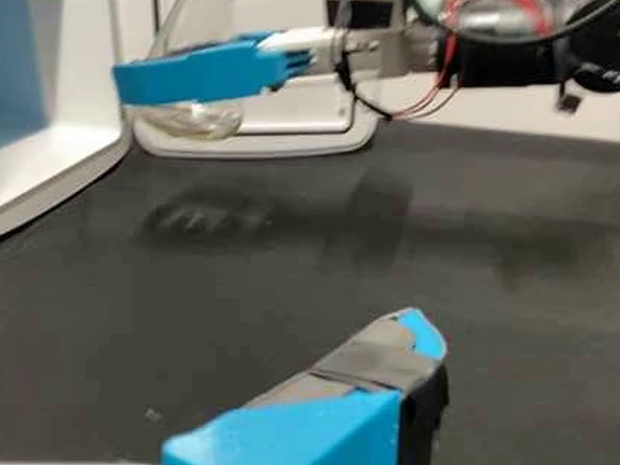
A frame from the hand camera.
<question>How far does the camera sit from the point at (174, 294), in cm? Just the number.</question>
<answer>43.2</answer>
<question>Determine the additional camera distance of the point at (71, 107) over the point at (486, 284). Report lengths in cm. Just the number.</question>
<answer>18.3</answer>
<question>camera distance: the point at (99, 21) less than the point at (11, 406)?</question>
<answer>no</answer>
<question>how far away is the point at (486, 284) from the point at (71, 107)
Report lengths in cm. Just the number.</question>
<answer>43.3</answer>
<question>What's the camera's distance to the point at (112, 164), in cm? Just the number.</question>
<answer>64.7</answer>
